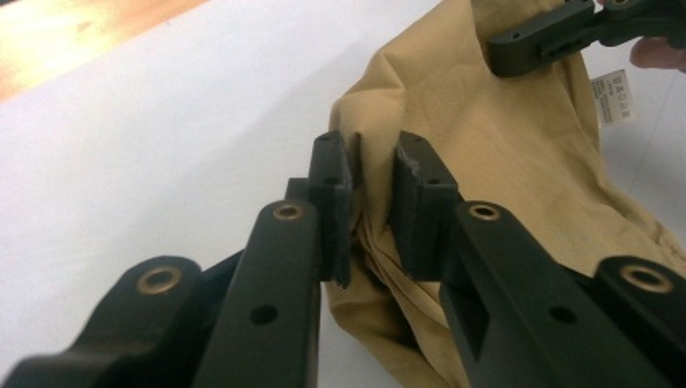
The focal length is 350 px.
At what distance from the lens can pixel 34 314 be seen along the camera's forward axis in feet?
0.464

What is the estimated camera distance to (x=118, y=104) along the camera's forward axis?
0.192 meters

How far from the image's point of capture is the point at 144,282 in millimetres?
61

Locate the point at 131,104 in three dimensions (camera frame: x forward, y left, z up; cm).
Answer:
(19.4, 11.7, 5.0)

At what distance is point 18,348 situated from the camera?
136 mm

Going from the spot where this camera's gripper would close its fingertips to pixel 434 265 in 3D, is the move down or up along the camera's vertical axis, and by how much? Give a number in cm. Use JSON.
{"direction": "down", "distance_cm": 2.3}

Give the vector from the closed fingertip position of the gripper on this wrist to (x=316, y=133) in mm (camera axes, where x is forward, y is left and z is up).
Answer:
(98, 20, 31)

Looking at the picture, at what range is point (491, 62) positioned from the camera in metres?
0.168

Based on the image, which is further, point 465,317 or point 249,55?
point 249,55

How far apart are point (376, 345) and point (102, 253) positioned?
127mm

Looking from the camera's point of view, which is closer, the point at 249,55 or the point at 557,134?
the point at 557,134

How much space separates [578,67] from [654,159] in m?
0.127

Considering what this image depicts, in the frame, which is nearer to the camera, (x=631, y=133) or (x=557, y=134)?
(x=557, y=134)

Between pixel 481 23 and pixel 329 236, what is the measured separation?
0.443 feet

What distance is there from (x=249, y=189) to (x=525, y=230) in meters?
0.141

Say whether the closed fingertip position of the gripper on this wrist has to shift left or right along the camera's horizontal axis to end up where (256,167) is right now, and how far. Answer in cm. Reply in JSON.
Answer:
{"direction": "left", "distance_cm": 5.1}

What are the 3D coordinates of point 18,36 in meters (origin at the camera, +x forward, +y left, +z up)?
(0.226, 0.209, 0.102)

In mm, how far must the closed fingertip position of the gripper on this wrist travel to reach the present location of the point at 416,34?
56

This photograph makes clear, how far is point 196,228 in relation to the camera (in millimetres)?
169

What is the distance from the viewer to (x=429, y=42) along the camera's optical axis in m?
0.123

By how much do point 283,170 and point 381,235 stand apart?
3.86 inches

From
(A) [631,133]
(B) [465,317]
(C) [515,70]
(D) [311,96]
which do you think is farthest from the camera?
(A) [631,133]

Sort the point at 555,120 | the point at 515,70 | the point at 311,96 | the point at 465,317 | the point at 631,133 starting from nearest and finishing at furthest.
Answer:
the point at 465,317 → the point at 515,70 → the point at 555,120 → the point at 311,96 → the point at 631,133

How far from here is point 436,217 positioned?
0.083 m

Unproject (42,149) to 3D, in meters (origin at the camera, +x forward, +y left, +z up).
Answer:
(0.173, 0.150, 0.022)

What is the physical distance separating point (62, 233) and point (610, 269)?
199 millimetres

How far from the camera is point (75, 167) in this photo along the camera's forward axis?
172 mm
